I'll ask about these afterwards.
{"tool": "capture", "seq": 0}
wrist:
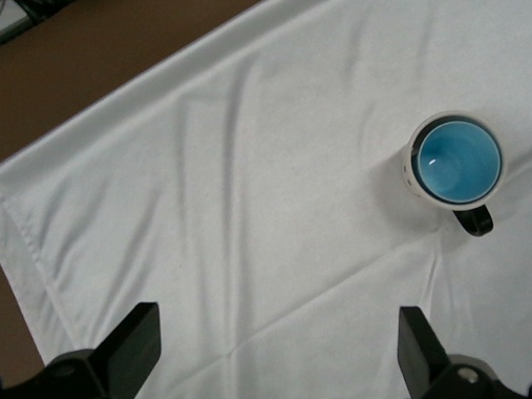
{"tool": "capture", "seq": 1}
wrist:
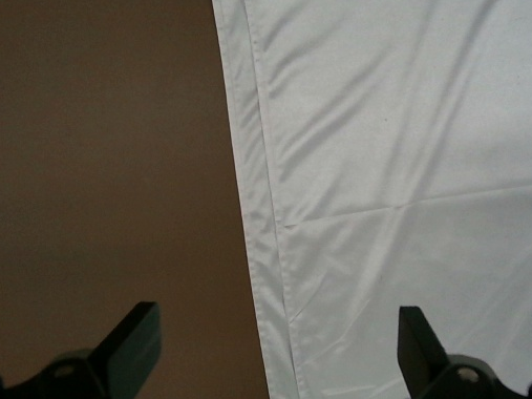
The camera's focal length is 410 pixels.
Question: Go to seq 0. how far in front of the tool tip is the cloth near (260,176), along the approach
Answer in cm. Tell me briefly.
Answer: Approx. 32.4 cm.

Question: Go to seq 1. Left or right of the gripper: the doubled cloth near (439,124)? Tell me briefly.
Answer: Hmm, right.

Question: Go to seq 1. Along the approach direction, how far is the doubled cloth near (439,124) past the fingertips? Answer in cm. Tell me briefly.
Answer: 37.2 cm forward.

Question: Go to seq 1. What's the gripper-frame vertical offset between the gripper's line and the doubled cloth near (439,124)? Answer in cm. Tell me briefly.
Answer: About 9.0 cm up.

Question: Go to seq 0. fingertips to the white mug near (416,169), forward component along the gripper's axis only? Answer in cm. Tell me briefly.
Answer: 23.0 cm ahead.

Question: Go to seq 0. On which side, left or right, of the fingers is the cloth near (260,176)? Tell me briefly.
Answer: That's left.

